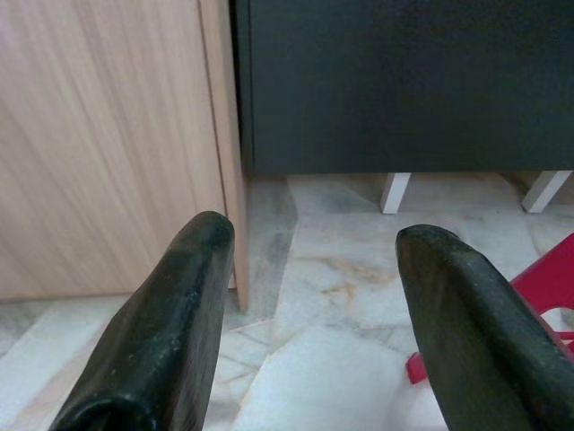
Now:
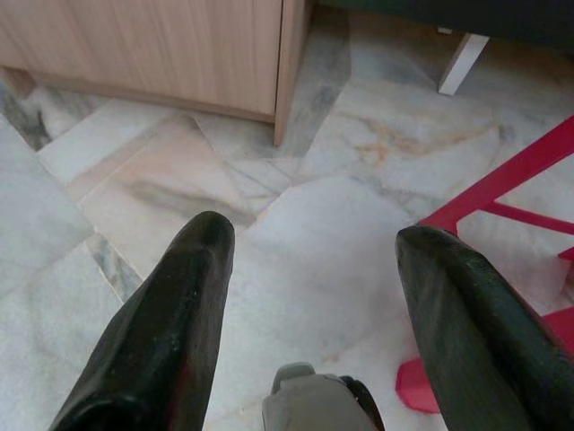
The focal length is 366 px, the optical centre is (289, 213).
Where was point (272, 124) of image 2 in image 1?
[233, 288]
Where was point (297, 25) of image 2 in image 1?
[241, 204]
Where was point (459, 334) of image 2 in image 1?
on the gripper
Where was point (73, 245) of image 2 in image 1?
out of view
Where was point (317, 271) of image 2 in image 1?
out of view
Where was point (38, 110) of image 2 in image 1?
out of view
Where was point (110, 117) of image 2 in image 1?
[56, 323]
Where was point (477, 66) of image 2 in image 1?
[410, 183]
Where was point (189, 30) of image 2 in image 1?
[135, 237]
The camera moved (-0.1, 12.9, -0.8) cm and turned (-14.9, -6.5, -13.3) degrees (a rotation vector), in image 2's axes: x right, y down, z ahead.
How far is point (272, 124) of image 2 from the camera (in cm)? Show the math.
In image 1: (233, 288)
Lens distortion: small
Corrected for the turn = (233, 288) rotated by (14.9, 6.5, 13.3) degrees = (271, 183)
Parallax in y = 183 - 124 = 59 px
Pixels from centre = 183 - 213 = -30 px
Depth = (focal length · move down - pixels from centre · move ahead) / parallax = (366 · 12.9 - (-30) · (-0.8)) / 59 = (4721.4 - 24) / 59 = 4697.4 / 59 = 79.6 cm
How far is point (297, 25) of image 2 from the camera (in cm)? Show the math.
In image 1: (241, 204)
Lens distortion: small
Corrected for the turn = (241, 204) rotated by (14.9, 6.5, 13.3) degrees = (296, 101)
Parallax in y = 101 - 25 = 76 px
Pixels from centre = 101 - 213 = -112 px
Depth = (focal length · move down - pixels from centre · move ahead) / parallax = (366 · 12.9 - (-112) · (-0.8)) / 76 = (4721.4 - 89.6) / 76 = 4631.8 / 76 = 60.9 cm
